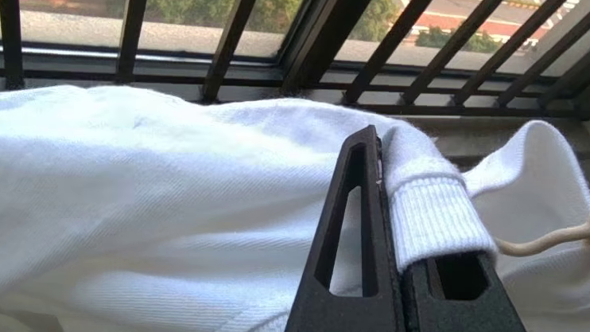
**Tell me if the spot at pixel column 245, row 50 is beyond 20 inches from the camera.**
Yes

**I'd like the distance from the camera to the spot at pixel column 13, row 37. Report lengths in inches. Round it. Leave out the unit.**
28

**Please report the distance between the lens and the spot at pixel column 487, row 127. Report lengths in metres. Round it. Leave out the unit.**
1.14

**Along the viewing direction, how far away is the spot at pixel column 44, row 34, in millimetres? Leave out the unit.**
756

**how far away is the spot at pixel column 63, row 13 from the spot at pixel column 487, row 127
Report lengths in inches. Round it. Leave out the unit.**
34

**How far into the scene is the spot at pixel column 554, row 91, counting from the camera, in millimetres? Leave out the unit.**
1204

